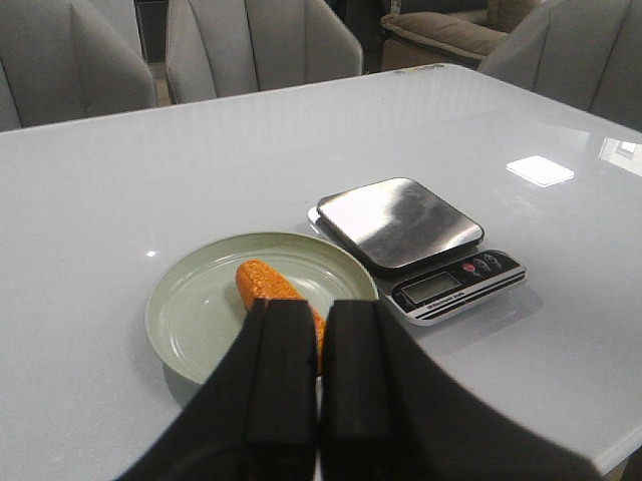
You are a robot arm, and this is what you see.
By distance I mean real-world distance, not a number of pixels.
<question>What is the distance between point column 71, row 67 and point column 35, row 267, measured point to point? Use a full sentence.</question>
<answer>The actual distance between point column 71, row 67 and point column 35, row 267 is close to 65.4 centimetres.</answer>
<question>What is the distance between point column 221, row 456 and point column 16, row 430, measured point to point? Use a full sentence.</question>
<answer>The actual distance between point column 221, row 456 and point column 16, row 430 is close to 36.9 centimetres.</answer>
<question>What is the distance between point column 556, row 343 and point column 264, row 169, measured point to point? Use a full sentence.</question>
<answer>The actual distance between point column 556, row 343 and point column 264, row 169 is close to 42.3 centimetres.</answer>
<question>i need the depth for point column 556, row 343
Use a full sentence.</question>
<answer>The image puts point column 556, row 343 at a depth of 43.2 centimetres.</answer>
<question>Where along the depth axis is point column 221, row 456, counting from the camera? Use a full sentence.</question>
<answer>The z-distance from the camera to point column 221, row 456 is 6.6 centimetres.</answer>
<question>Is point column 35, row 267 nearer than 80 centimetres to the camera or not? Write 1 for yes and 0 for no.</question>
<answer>1</answer>
